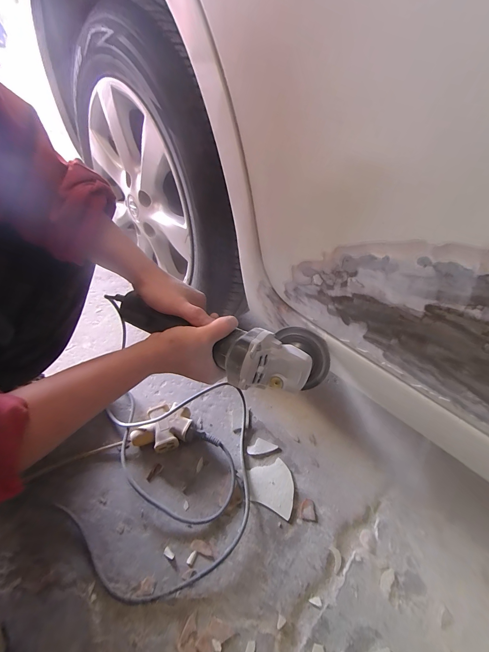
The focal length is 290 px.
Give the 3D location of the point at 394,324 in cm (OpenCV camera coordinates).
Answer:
(15.1, -0.1, 28.8)

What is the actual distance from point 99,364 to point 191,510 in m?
0.32

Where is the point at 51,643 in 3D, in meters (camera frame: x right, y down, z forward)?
(-0.251, 0.414, 0.363)

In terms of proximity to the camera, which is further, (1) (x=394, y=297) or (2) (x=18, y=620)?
(2) (x=18, y=620)

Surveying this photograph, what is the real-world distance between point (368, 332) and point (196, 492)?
409 millimetres

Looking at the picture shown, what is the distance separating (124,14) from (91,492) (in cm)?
75.4

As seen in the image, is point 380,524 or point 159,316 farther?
point 380,524

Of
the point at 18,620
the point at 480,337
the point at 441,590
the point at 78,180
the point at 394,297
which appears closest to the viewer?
the point at 480,337

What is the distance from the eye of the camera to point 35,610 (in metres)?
0.39

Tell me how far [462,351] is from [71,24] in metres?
1.04

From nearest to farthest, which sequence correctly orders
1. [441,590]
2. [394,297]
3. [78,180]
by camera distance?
[394,297] < [78,180] < [441,590]

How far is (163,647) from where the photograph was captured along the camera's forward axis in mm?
368

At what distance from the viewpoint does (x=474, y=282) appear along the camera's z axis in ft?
0.71

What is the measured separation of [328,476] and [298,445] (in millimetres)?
74

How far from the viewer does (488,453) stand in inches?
11.44

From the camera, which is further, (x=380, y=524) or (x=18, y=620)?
(x=380, y=524)

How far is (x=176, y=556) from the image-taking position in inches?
17.05

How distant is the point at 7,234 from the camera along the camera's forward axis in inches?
15.03

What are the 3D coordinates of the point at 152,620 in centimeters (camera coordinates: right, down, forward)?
(-12.7, 40.7, 38.6)

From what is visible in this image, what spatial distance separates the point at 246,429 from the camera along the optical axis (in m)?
0.59

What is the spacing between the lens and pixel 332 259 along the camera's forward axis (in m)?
0.30

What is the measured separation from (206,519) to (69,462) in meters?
0.27

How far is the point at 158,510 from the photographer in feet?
1.56
